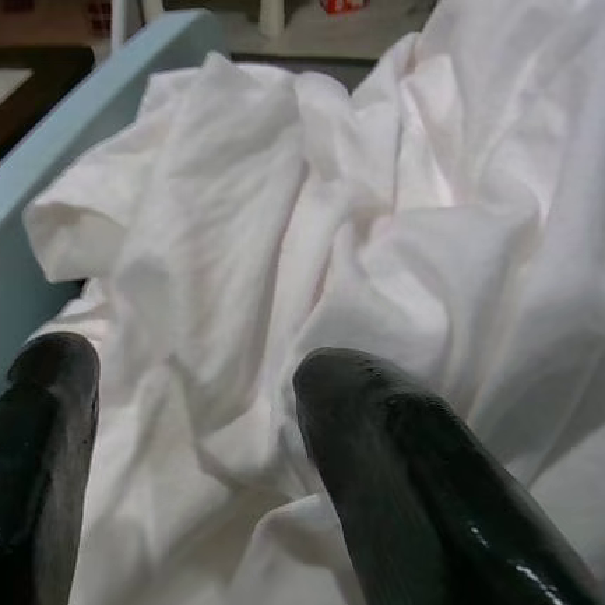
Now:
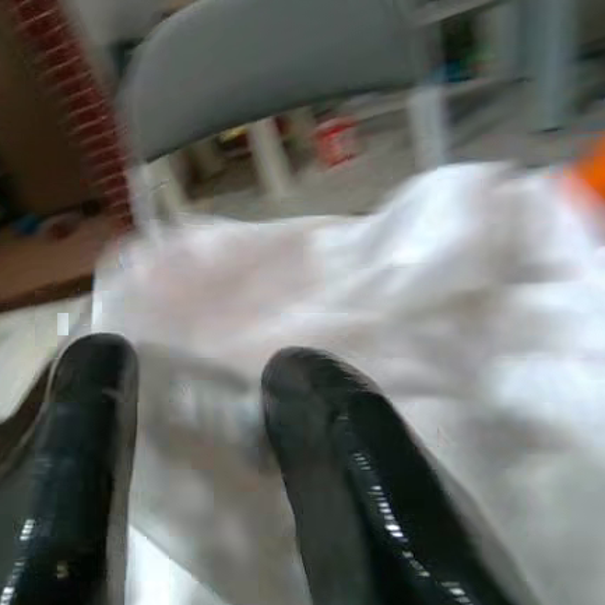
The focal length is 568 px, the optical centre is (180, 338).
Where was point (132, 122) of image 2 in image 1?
out of view
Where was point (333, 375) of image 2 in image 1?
on the gripper
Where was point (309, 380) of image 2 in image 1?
on the gripper
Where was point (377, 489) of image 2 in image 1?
on the gripper
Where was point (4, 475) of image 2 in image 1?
on the gripper
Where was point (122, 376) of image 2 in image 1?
on the gripper
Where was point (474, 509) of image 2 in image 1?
on the gripper
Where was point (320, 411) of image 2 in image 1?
on the gripper
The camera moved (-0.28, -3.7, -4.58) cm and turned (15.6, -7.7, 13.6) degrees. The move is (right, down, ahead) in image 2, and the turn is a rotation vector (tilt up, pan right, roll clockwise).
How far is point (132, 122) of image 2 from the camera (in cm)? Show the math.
In image 1: out of view, so can't triangulate
Estimated depth ≈ 89.7 cm
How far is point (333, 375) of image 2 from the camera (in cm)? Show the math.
In image 1: it moves with the camera, so can't triangulate
Estimated depth ≈ 8.2 cm
